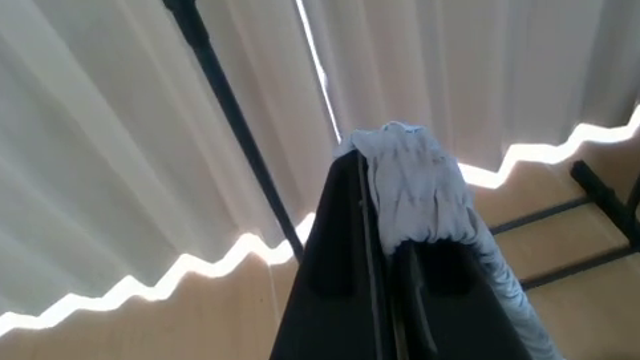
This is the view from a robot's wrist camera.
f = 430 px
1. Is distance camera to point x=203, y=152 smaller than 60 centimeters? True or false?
False.
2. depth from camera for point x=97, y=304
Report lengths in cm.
126.6
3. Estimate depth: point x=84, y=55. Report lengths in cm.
77.8
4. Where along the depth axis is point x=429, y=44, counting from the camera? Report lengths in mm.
883
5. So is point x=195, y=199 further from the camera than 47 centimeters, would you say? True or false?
True.
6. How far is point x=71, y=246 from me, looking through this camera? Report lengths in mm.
1099
